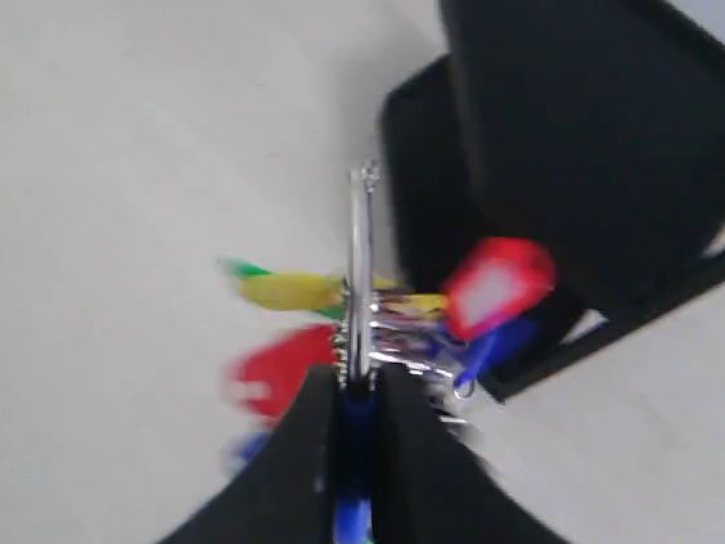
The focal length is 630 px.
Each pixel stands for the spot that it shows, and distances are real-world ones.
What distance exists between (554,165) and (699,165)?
0.319 feet

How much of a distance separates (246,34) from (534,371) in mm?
388

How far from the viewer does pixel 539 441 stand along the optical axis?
0.476 meters

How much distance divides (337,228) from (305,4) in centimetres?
24.9

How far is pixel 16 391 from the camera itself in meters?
0.402

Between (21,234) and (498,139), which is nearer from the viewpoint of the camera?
(498,139)

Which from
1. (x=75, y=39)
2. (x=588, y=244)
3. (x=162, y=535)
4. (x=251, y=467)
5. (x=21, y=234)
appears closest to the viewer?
(x=251, y=467)

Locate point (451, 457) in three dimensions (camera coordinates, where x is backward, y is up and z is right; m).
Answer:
(-0.085, -0.024, 0.012)

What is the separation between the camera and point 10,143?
471 mm

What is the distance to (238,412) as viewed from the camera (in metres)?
0.429

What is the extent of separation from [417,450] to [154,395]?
0.368 meters

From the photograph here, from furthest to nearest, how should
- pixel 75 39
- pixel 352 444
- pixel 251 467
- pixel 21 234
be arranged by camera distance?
pixel 75 39 > pixel 21 234 > pixel 352 444 > pixel 251 467

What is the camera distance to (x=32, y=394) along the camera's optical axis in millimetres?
403

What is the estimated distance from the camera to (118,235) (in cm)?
46.1

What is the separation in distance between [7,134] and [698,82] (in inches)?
19.40

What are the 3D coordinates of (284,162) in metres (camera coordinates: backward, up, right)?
(-0.523, 0.091, -0.065)

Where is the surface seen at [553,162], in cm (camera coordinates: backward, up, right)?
(-36.2, 6.3, 10.9)

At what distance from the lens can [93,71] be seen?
0.516 metres

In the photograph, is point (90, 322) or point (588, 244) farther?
point (90, 322)

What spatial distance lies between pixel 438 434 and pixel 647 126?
0.360m

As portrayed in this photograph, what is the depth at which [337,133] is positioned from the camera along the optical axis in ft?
1.805

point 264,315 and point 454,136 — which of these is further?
point 454,136

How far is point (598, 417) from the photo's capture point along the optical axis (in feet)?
1.628
